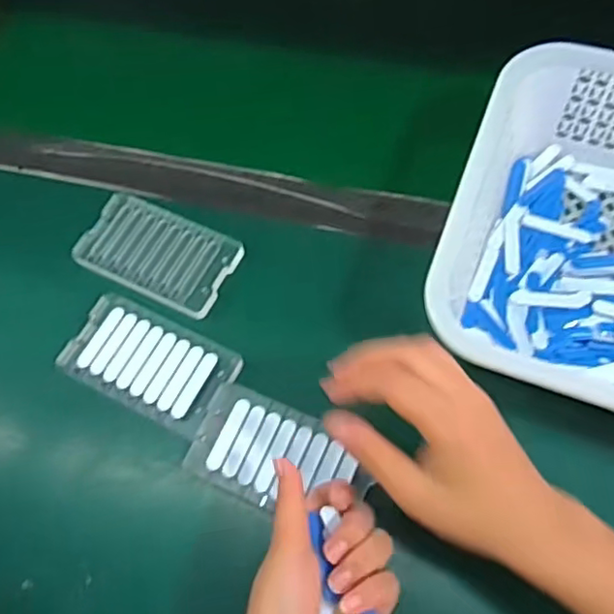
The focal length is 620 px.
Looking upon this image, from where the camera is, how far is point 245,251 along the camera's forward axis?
496mm

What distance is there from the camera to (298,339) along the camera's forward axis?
466 millimetres

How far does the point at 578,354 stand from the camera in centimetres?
43.4

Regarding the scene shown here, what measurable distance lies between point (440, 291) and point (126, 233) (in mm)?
260

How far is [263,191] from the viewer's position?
522 mm

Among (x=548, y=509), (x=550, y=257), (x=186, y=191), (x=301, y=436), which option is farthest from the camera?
(x=186, y=191)

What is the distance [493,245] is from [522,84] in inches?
4.77

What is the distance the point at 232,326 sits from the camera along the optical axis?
0.47 meters

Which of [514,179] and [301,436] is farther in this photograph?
[514,179]

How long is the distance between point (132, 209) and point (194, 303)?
10.4 centimetres

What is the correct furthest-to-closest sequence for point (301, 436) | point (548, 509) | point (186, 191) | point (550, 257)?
1. point (186, 191)
2. point (550, 257)
3. point (301, 436)
4. point (548, 509)

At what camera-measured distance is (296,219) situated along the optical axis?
510mm

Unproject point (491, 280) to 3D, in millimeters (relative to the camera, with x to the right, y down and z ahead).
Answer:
(139, -20, 468)

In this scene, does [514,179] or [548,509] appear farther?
[514,179]

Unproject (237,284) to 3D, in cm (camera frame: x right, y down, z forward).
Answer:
(-5.4, -1.8, 48.6)

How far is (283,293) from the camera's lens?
1.587 ft

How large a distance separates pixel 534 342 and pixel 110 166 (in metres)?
0.38

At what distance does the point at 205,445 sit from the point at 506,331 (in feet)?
0.74

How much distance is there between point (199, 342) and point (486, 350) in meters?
0.20

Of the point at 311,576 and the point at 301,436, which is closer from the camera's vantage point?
the point at 311,576

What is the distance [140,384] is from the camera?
1.466 feet

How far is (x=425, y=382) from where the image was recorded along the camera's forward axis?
0.31 m

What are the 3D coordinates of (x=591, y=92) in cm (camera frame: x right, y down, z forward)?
(21.9, -16.5, 47.9)
